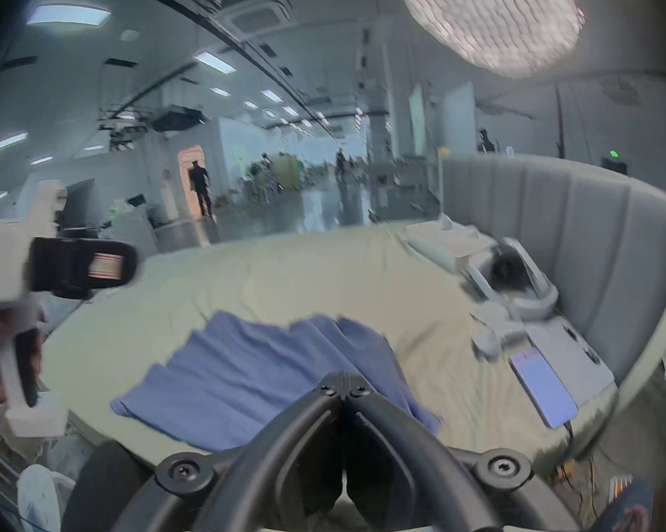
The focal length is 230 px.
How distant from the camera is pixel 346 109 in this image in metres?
5.918

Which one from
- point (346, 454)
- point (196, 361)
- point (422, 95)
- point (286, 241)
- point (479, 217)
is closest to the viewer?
point (346, 454)

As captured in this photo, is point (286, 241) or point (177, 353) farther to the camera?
point (286, 241)

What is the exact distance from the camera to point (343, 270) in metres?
0.734

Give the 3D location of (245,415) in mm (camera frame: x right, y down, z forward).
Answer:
(-142, 237, 302)

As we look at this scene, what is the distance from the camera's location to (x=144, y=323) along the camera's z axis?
0.561 m

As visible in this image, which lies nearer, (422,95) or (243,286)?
(243,286)

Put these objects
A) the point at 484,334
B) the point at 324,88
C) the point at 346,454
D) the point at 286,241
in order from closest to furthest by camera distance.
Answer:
the point at 346,454 < the point at 484,334 < the point at 286,241 < the point at 324,88

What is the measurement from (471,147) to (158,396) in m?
3.208

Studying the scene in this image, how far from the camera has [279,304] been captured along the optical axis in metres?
0.597

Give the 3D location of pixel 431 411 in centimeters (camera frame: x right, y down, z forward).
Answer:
(14.5, 21.5, 27.6)

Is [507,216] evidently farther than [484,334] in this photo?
Yes

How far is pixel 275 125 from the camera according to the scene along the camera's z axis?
5.939 meters

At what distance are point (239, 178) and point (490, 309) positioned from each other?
7.223 metres

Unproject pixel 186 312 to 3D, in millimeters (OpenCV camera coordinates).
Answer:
(-444, 134, 601)

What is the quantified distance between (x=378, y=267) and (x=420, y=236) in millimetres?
206

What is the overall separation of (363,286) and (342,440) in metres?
0.555

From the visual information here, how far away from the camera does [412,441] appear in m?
0.053

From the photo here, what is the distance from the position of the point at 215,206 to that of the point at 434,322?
7360 millimetres

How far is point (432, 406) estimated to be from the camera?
28.5cm

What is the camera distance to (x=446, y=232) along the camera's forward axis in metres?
0.700

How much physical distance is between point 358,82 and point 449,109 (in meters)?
4.543

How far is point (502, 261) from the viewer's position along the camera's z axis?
0.516m
